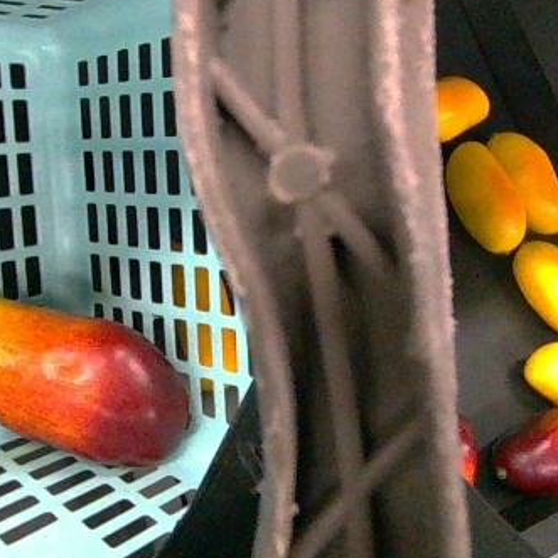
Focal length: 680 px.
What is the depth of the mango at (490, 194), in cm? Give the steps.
Real size ≈ 6.2 cm
Opposite edges: (457, 215), (512, 182)
Size in the image = sqrt((512 - 457)^2 + (215 - 182)^2) = 64 px
Depth = focal length * real size / size in the image = 680 * 6.2 / 64 = 65.9 cm
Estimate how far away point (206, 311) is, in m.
0.30
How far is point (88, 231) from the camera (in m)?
0.34
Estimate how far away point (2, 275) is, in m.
0.33
